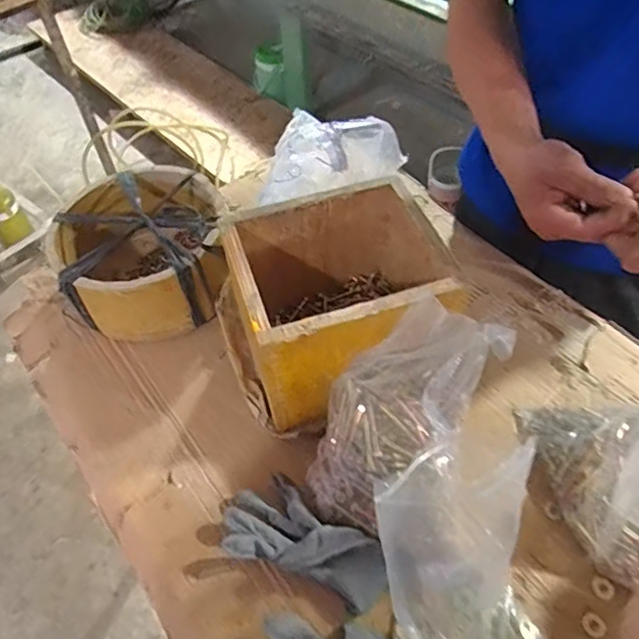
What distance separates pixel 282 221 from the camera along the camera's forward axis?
23.70 inches

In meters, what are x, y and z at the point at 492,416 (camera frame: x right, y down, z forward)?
(0.199, 0.111, 0.625)

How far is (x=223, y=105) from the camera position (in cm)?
262.8

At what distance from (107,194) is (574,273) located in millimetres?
655

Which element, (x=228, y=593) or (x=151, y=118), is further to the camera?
(x=151, y=118)

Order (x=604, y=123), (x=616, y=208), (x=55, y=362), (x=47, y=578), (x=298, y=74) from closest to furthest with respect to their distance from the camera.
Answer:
(x=616, y=208)
(x=604, y=123)
(x=55, y=362)
(x=47, y=578)
(x=298, y=74)

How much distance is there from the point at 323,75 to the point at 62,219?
2151 millimetres

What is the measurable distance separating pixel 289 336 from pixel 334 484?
0.508 ft

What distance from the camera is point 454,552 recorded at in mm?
506

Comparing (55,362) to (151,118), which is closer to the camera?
(55,362)

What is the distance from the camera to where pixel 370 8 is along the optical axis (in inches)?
73.02

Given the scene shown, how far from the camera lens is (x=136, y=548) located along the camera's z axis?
0.554 meters

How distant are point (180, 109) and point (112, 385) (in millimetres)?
2126

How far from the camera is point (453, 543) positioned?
1.657 feet

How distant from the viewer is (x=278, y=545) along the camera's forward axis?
529mm

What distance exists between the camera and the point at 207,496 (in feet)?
1.881

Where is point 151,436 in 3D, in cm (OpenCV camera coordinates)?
(-19.2, 13.3, 62.0)

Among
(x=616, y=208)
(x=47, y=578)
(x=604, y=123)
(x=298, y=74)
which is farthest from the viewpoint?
(x=298, y=74)

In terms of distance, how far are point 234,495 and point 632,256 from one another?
44.2 cm

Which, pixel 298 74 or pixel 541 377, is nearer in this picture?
pixel 541 377

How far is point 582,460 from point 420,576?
0.683 ft

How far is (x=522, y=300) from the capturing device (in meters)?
0.727

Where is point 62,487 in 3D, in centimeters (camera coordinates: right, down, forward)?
(-69.0, 44.9, 145.8)
